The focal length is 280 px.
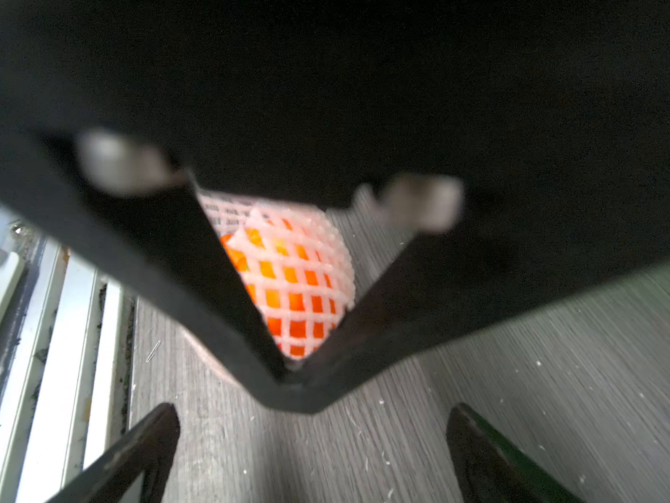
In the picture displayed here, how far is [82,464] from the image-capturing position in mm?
132

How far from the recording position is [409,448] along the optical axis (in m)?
0.14

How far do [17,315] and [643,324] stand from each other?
1.278ft

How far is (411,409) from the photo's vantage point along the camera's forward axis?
0.15m

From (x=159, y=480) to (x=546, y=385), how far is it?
0.18 meters

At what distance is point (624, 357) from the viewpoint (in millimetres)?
170

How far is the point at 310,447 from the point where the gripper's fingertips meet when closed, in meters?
0.06

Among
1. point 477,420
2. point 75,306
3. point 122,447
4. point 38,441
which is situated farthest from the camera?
point 75,306

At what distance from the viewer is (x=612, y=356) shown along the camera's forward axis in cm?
17.0

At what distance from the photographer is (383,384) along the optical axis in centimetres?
15.7

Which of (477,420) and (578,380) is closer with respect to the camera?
(477,420)

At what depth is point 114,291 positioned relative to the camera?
182mm

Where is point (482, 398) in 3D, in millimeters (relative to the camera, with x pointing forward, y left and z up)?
(155, -78, -73)

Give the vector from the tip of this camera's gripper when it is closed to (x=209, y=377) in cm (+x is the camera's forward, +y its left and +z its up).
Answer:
(6.1, 6.6, -1.6)

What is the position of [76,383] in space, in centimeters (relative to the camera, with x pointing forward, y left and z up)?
(15.0, 14.8, -7.1)

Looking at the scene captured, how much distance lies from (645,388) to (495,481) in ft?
0.49

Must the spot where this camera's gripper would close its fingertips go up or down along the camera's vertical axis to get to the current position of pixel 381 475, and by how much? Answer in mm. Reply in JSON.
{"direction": "down", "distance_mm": 49}

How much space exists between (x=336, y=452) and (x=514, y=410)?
3.75 inches

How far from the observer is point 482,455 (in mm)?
82

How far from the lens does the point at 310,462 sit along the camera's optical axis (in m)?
0.14

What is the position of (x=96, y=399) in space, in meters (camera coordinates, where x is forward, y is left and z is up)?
(0.147, 0.133, -0.077)

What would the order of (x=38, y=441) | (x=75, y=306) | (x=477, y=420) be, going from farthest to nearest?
(x=75, y=306)
(x=38, y=441)
(x=477, y=420)

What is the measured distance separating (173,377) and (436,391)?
148 mm

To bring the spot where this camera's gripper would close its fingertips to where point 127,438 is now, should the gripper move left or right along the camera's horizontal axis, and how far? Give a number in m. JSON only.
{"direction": "left", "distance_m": 0.048}

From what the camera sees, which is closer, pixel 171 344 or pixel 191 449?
pixel 191 449

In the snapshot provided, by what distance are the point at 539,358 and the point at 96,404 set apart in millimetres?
249

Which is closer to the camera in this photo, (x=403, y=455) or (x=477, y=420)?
(x=477, y=420)
